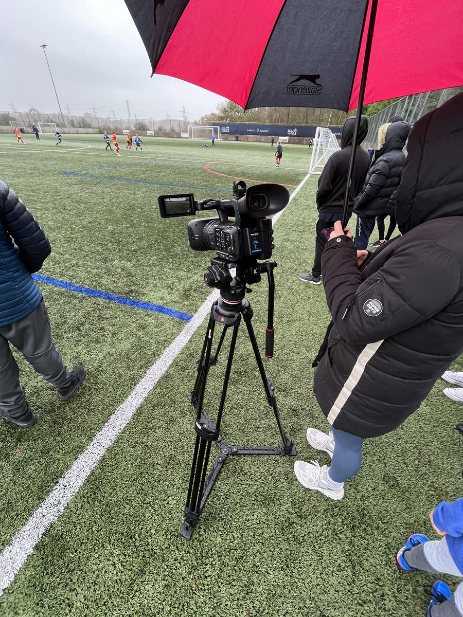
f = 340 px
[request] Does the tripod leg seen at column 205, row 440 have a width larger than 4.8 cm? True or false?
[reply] True.
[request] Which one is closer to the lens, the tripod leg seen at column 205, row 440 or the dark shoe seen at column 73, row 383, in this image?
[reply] tripod leg
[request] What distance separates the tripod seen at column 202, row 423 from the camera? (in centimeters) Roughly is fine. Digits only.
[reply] 118
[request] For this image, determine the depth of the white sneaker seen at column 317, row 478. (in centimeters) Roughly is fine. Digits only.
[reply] 144
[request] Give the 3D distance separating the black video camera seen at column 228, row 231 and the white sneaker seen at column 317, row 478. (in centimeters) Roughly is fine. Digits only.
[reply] 113
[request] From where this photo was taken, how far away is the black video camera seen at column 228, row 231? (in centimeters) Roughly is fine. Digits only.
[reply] 101
